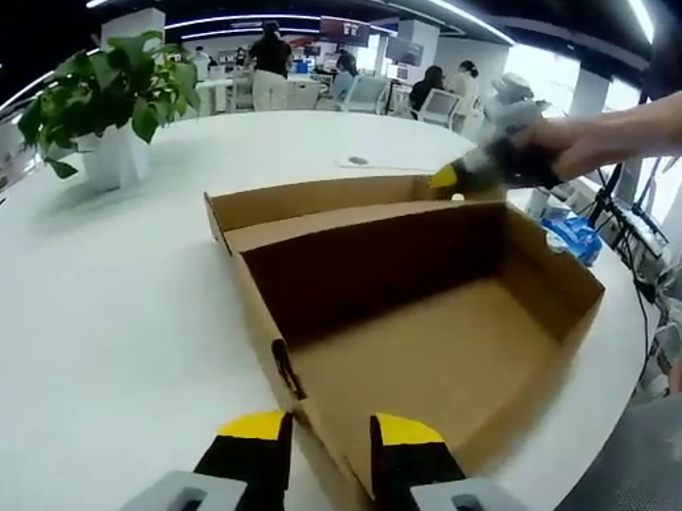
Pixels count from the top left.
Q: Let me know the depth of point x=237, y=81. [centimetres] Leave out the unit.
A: 227.1
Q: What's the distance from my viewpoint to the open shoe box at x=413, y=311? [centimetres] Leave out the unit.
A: 23.1
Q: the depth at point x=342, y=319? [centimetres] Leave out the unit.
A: 21.6
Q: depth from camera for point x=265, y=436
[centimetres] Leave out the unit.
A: 7.8
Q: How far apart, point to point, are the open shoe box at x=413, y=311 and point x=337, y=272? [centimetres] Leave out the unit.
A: 8.3
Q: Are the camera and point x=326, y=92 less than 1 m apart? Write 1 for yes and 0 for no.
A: 0
